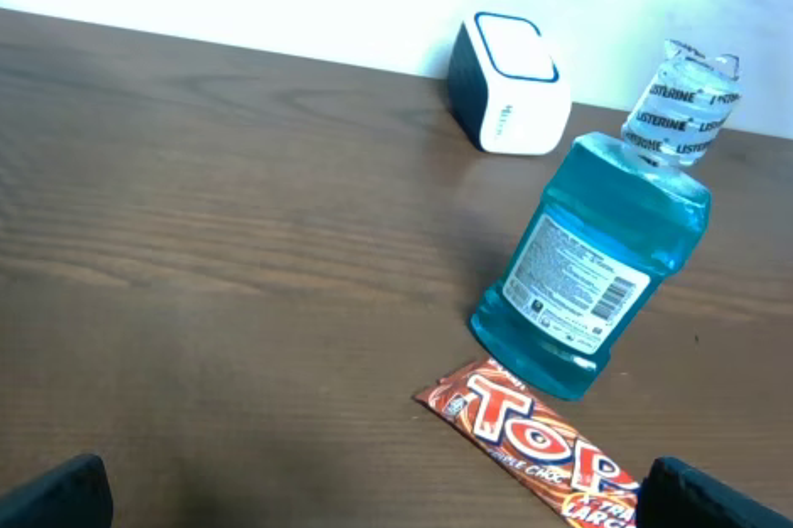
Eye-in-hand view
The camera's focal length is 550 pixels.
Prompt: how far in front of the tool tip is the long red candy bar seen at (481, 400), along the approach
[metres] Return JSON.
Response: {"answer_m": 0.160}

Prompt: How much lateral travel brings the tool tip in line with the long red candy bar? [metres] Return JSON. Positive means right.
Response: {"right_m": 0.057}

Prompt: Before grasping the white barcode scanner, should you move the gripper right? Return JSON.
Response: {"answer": true}

